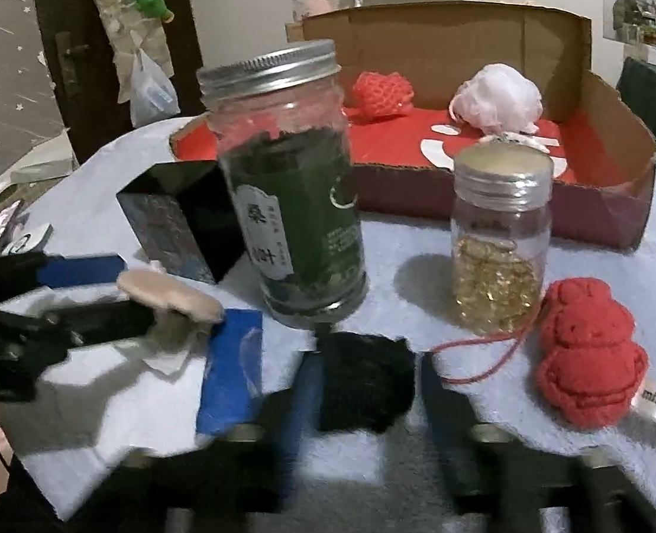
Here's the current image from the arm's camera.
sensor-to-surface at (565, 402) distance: 10.7 cm
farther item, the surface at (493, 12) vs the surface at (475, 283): the surface at (493, 12)
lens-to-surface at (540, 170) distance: 11.3 cm
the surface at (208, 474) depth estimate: 6.4 cm
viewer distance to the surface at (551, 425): 11.2 cm
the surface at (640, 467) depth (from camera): 8.4 cm
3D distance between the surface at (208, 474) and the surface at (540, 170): 13.7 cm
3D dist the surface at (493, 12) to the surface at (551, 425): 41.0 cm
